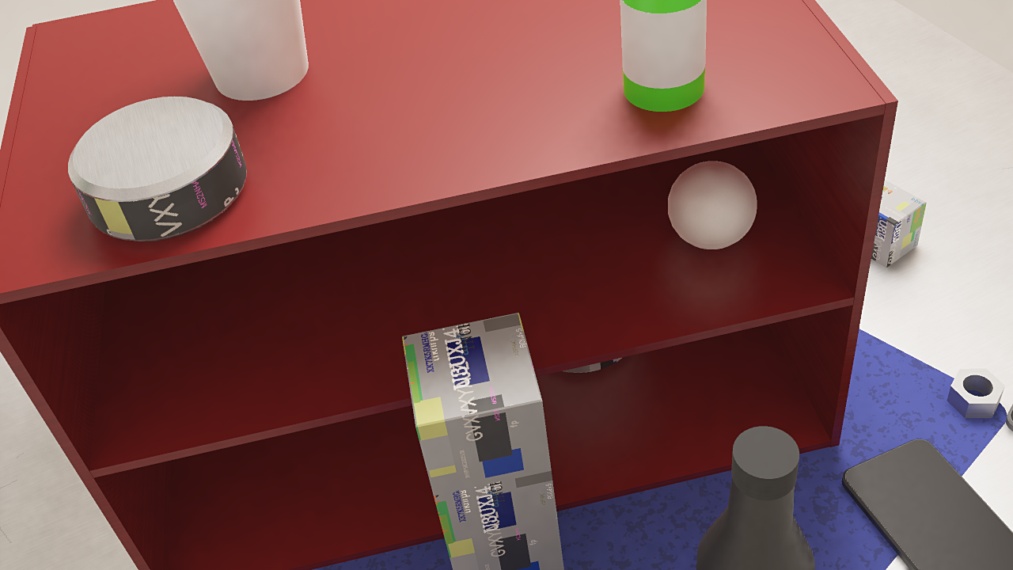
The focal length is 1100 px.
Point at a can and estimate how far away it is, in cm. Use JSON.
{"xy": [157, 169], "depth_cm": 54.7}
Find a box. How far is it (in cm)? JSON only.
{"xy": [485, 444], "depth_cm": 59.2}
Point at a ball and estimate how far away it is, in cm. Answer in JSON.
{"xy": [712, 205], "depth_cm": 68.4}
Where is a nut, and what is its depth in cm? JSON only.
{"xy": [978, 384], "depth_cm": 80.2}
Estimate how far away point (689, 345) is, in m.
0.858
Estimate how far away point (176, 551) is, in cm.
77.2
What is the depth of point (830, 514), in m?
0.746
